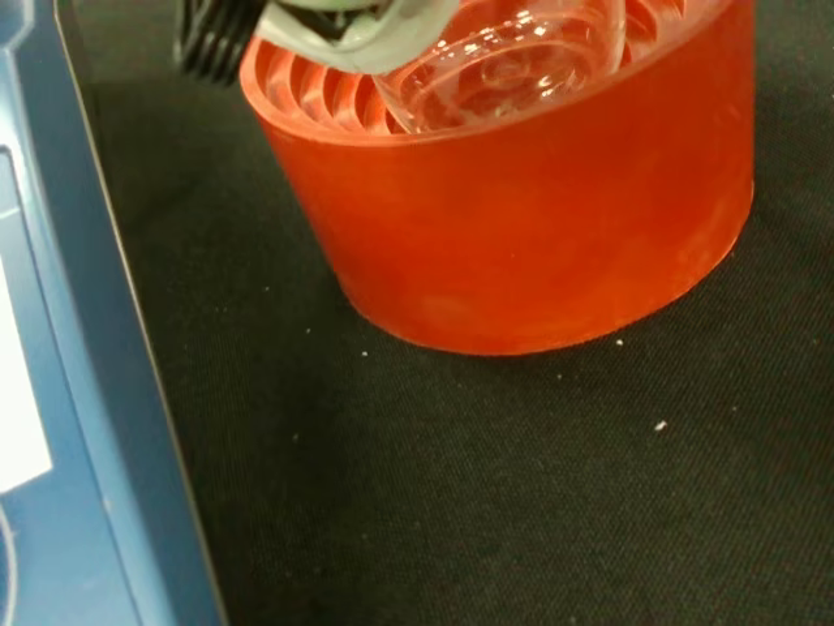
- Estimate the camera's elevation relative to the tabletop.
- 11.3 centimetres
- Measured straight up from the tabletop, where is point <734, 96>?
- 3.1 centimetres
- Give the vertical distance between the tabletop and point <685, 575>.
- 0.0 centimetres
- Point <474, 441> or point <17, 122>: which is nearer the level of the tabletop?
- Point <474, 441>
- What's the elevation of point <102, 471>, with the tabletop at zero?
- 3.8 centimetres
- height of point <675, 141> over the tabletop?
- 3.3 centimetres
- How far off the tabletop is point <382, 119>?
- 3.0 centimetres
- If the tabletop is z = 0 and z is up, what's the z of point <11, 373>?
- 4.5 centimetres
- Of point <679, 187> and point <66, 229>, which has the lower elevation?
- Point <679, 187>
